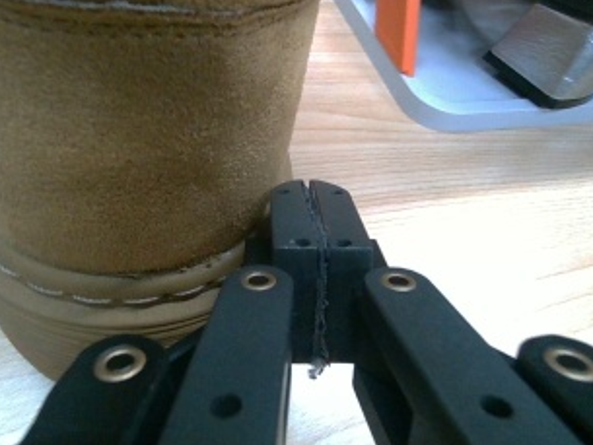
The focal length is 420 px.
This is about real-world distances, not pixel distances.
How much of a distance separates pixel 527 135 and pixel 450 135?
0.048 m

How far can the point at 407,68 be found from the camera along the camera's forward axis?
217mm

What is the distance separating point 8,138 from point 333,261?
64 millimetres

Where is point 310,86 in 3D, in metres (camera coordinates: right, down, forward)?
(0.007, -0.070, 0.218)

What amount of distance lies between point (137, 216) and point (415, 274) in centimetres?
5.8

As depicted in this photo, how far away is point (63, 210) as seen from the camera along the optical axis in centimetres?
8.3

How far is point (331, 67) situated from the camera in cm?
23.2

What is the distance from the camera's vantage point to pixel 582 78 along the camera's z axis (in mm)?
214

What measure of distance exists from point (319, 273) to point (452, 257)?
0.105 metres

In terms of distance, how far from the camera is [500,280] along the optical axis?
17.1cm

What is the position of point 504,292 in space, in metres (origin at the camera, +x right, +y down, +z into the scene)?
(0.081, 0.027, 0.168)

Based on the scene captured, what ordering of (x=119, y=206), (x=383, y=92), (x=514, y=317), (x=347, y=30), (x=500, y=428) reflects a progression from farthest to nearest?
(x=347, y=30) → (x=383, y=92) → (x=514, y=317) → (x=119, y=206) → (x=500, y=428)

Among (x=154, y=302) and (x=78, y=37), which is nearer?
(x=78, y=37)

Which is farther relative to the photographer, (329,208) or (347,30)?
(347,30)

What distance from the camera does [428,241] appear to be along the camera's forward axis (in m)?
0.175

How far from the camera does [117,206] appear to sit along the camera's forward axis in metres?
0.085

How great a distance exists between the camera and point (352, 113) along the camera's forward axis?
8.36 inches

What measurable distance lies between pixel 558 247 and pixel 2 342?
214mm

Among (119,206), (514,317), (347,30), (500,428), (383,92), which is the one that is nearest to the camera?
(500,428)

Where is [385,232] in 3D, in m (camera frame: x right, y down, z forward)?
(0.036, 0.004, 0.174)

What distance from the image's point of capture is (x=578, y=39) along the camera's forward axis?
0.667 feet

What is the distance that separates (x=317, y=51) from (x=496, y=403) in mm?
219

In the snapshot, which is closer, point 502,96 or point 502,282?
point 502,282
